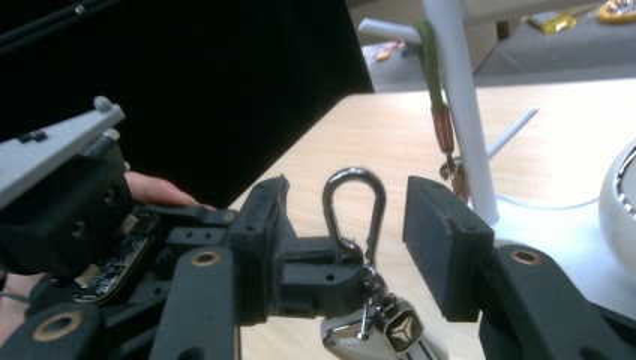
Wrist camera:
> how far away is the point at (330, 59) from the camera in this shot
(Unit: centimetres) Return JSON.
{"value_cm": 136.5}
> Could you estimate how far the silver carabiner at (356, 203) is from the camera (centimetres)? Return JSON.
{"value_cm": 42.0}
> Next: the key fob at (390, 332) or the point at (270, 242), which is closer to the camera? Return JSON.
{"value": "point at (270, 242)"}
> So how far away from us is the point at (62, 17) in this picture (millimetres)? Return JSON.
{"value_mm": 797}
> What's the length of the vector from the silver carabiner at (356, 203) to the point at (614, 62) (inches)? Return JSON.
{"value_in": 67.0}
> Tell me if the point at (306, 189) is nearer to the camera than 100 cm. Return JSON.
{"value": true}
